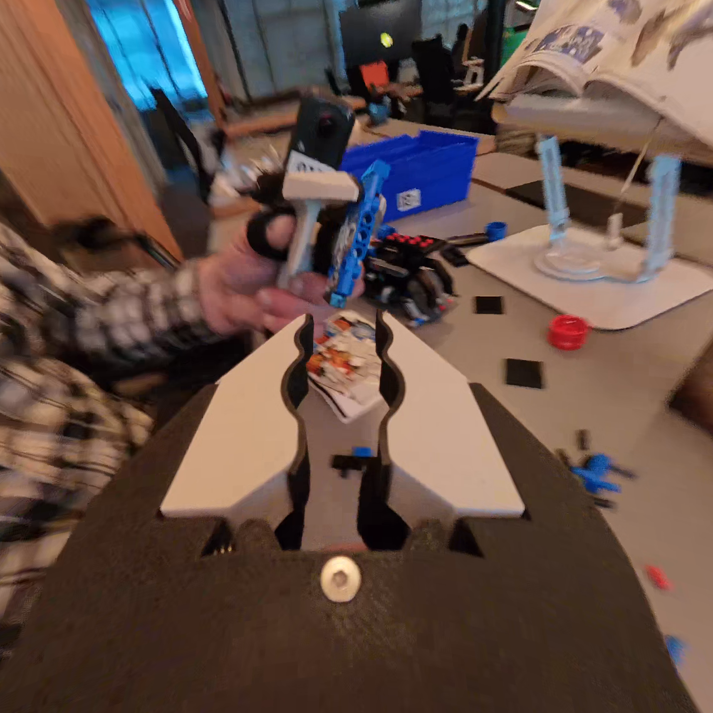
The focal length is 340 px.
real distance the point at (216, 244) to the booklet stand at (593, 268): 65 cm
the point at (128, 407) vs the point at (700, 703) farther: The point at (128, 407)
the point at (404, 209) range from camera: 63 cm
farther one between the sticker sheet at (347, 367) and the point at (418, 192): The point at (418, 192)
